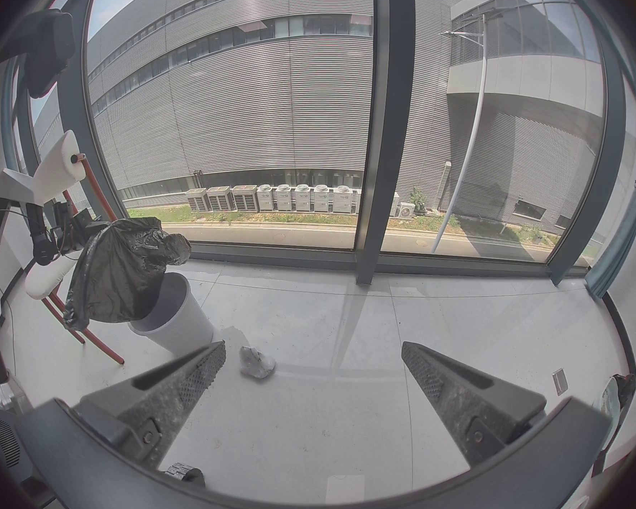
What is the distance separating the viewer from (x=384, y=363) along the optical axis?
0.521 metres

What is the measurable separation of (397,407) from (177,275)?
2.432 feet

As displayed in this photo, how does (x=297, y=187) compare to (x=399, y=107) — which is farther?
(x=297, y=187)

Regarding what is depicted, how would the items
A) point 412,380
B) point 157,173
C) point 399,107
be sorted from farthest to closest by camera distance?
point 157,173
point 412,380
point 399,107

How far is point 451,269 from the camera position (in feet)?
2.540

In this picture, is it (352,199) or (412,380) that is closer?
(412,380)

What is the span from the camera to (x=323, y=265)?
821mm

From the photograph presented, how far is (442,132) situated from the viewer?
0.465 metres

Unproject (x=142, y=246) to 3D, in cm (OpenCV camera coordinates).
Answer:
(-39.0, -1.8, 31.8)

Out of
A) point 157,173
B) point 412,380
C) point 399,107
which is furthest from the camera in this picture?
point 157,173

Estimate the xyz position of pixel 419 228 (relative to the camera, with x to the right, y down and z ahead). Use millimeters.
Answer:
(419, -106, 713)

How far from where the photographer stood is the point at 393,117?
0.335 m

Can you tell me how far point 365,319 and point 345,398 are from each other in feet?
0.919

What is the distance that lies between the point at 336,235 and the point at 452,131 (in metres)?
0.594

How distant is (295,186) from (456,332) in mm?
826

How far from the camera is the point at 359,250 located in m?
0.708

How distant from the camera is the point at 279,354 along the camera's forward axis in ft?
1.803

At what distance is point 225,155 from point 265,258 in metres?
0.469

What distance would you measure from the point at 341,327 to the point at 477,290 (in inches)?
26.93

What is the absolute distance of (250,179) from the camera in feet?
2.189

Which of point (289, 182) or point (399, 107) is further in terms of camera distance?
point (289, 182)

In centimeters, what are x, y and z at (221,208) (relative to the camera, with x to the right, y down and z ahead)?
(-42.9, -20.7, 76.6)

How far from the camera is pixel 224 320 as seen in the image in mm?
631
